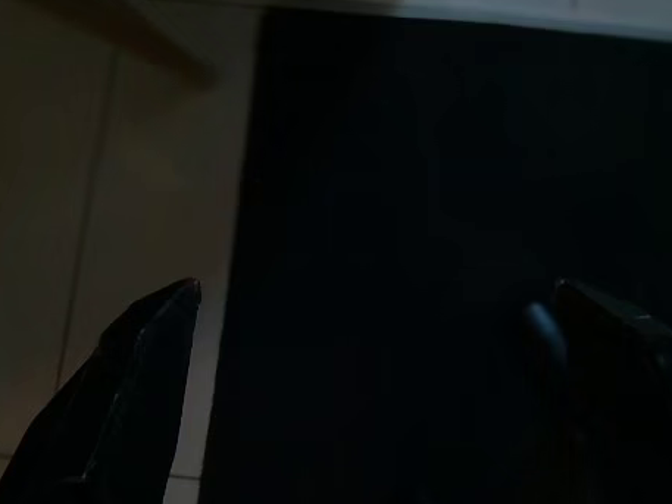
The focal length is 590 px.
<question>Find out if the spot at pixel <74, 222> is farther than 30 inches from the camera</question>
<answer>no</answer>
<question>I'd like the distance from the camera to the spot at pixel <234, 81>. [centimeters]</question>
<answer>63.3 centimeters</answer>
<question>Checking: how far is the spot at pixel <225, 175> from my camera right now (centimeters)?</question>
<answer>62.9 centimeters</answer>
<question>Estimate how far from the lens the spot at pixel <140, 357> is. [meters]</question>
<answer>0.083 meters</answer>
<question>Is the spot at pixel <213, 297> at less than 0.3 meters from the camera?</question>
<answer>no</answer>
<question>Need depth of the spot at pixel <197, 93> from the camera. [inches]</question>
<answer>25.1 inches</answer>
